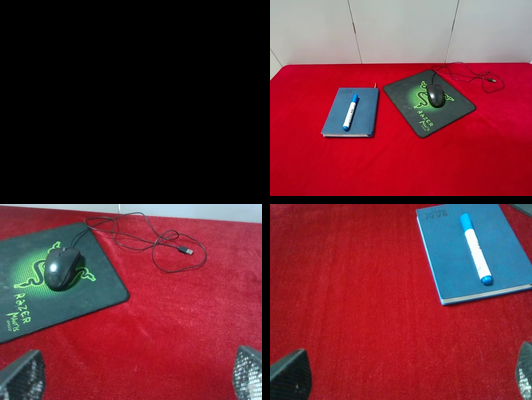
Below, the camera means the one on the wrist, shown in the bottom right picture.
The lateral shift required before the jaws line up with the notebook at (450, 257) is 8 cm to the right.
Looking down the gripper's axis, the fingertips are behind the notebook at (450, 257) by 31 cm.
